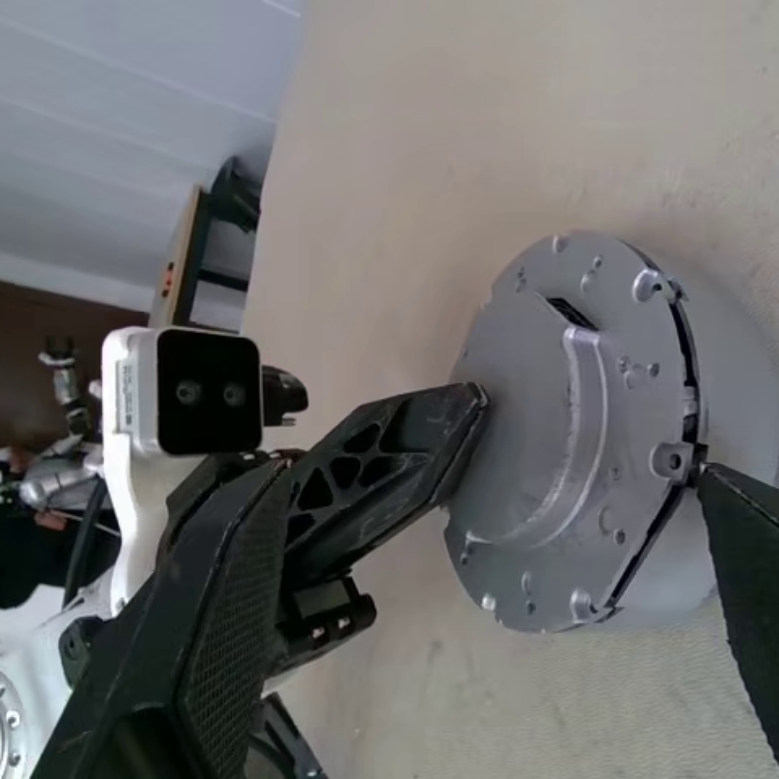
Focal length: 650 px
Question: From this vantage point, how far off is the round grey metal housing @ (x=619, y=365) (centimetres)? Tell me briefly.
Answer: Measured from the camera, the round grey metal housing @ (x=619, y=365) is 12.7cm away.

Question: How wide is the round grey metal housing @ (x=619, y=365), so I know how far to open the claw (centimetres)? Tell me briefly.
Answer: The breadth of the round grey metal housing @ (x=619, y=365) is about 6.1cm.

